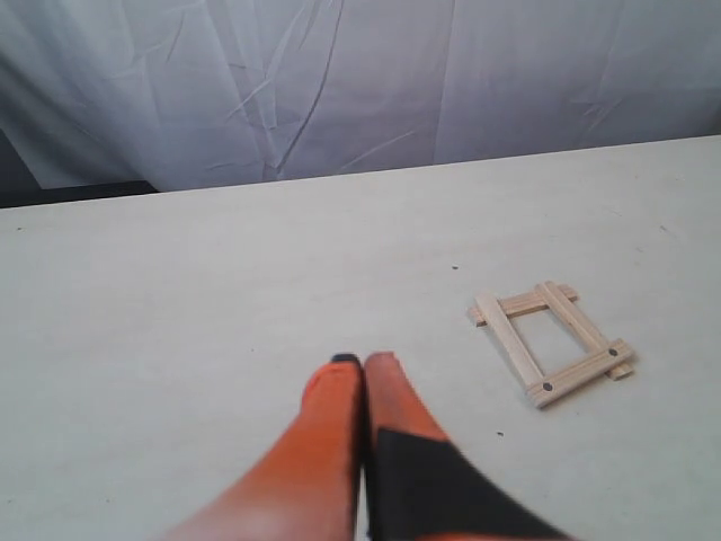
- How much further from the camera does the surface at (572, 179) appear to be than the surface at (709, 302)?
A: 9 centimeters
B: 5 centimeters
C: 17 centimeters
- C
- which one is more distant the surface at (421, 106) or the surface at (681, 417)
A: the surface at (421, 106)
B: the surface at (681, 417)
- A
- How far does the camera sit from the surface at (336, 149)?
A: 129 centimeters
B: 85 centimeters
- B
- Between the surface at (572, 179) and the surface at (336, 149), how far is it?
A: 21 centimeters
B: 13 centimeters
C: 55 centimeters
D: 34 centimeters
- D
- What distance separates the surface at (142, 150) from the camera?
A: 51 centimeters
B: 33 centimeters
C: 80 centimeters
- C
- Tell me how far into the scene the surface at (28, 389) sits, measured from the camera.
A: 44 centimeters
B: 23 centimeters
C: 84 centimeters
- A
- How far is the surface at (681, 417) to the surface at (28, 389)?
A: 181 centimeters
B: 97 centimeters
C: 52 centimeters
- C
